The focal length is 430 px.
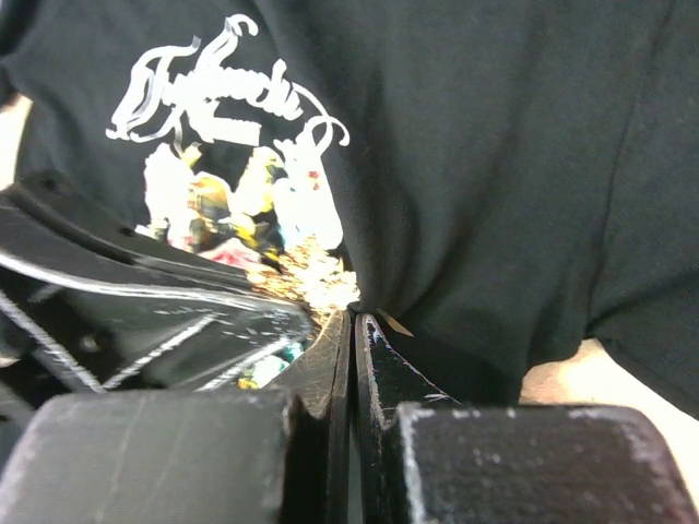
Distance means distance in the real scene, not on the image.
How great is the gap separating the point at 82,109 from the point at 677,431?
0.391 m

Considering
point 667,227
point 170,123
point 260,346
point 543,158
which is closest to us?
point 667,227

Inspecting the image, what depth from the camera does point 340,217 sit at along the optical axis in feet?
0.547

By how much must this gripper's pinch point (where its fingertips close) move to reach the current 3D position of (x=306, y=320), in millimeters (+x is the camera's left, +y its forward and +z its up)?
(18, 9, -1)

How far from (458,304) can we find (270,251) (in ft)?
0.330

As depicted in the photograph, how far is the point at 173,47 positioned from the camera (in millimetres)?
260

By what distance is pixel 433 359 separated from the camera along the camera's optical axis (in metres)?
0.156

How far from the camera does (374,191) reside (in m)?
0.166

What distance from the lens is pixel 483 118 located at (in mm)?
154

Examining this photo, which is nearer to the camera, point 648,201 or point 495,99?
point 648,201

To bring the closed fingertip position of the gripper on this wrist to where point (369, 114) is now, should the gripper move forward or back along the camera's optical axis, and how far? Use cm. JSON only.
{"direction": "forward", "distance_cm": 2.5}

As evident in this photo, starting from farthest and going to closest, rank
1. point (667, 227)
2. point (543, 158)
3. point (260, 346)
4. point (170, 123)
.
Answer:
point (170, 123) > point (260, 346) > point (543, 158) > point (667, 227)

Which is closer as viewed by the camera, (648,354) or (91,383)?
(648,354)

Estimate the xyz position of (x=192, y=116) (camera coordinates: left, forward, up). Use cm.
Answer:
(9.6, 24.8, 8.8)

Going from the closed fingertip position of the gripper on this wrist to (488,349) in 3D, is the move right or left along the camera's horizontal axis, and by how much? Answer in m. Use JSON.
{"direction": "right", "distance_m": 0.047}

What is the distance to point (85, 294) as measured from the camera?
15.0cm

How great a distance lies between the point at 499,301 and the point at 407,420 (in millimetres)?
121

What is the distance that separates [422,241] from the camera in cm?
15.9

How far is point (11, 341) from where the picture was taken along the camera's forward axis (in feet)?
0.458

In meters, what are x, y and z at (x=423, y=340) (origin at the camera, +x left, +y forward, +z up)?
(-0.024, 0.159, -0.026)

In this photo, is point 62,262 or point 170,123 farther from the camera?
point 170,123

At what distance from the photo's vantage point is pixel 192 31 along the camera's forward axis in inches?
9.82

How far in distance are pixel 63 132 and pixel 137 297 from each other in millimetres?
251

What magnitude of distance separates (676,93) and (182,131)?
0.776 ft

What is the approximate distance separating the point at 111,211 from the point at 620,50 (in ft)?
0.983

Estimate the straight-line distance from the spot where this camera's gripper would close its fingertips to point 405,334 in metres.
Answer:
0.023

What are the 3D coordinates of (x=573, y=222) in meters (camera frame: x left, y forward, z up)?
(-0.067, 0.133, 0.014)
